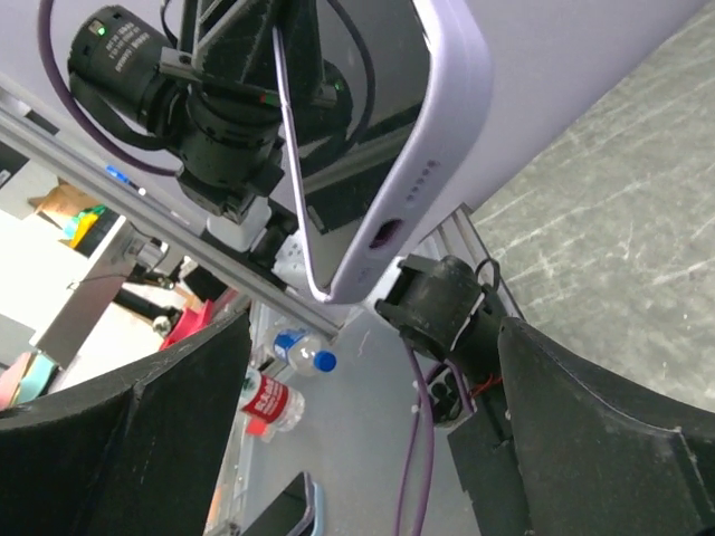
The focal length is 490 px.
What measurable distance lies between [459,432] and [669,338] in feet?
0.704

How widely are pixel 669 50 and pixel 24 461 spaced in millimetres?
730

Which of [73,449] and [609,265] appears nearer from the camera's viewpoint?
[73,449]

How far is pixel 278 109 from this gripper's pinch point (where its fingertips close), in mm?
135

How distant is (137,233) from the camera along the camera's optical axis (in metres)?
0.916

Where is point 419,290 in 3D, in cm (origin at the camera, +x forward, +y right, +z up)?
(43.2, 5.6, -2.0)

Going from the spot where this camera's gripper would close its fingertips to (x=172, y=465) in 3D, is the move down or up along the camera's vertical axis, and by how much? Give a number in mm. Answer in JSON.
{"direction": "down", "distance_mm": 23}

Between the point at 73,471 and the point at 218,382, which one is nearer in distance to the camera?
the point at 73,471

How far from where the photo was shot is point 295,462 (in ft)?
2.263

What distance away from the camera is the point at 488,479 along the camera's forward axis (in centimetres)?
42.6

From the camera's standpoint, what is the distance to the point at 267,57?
0.203m

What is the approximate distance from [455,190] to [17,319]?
9.742 ft

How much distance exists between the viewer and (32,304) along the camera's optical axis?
2984mm

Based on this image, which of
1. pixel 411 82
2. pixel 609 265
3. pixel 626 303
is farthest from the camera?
pixel 609 265

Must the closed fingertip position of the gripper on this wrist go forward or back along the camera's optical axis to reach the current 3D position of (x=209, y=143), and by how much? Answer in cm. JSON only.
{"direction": "forward", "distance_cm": 14.6}

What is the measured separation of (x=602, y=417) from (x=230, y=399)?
3.88 inches

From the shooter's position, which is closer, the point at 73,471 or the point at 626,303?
the point at 73,471

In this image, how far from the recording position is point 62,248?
3.451 metres

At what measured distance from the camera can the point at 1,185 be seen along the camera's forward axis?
767mm

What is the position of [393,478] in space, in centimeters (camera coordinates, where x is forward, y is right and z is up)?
(52.2, 4.0, -22.7)

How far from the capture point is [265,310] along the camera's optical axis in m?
1.144

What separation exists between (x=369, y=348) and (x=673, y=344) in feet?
1.364

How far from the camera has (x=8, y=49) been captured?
2.090ft

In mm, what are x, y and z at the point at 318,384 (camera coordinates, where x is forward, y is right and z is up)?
(762, -59, -182)

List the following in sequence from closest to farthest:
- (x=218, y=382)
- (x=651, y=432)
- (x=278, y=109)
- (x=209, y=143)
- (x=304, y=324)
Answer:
(x=651, y=432), (x=218, y=382), (x=278, y=109), (x=209, y=143), (x=304, y=324)

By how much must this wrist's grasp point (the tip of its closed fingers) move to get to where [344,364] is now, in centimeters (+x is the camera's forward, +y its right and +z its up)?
(58.7, -2.3, -12.8)

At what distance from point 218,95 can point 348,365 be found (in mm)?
552
